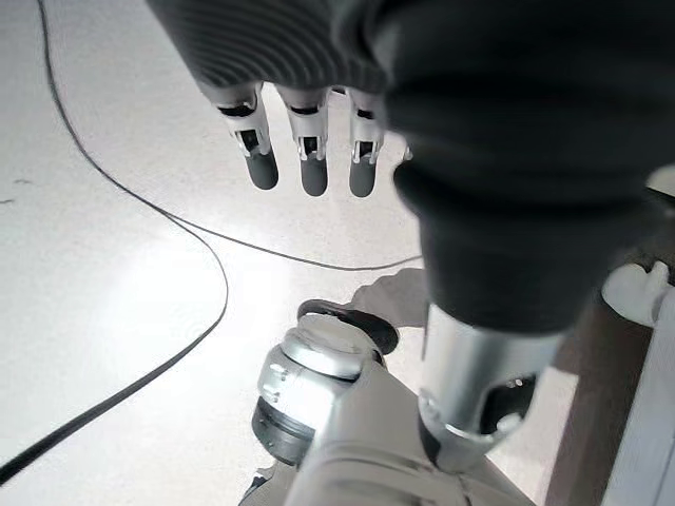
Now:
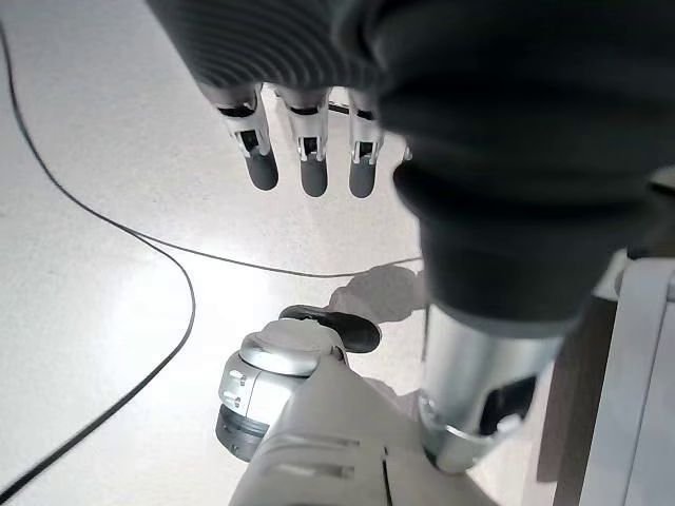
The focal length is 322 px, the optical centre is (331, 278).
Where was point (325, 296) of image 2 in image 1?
[347, 293]
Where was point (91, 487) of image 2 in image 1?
[100, 459]
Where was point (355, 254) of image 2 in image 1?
[380, 251]
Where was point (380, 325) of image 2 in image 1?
[399, 328]
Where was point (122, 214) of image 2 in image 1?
[150, 192]
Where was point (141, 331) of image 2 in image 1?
[160, 310]
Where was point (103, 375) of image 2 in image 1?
[120, 351]
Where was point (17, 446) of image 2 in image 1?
[30, 412]
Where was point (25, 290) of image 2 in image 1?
[49, 260]
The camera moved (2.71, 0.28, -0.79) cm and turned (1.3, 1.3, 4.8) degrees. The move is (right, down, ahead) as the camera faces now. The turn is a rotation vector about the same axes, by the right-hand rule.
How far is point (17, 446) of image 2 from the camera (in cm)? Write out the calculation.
Match in image 1: (30, 412)
Lens distortion: small
Corrected for the turn = (30, 412) rotated by (-1.3, -1.3, -4.8) degrees = (26, 450)
Shift in x = 26 - 17 = 9 px, too small to triangulate
Depth by eye ≈ 61.8 cm
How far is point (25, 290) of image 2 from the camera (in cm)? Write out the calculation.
Match in image 1: (49, 260)
Lens distortion: too large to triangulate
Depth by eye ≈ 60.9 cm
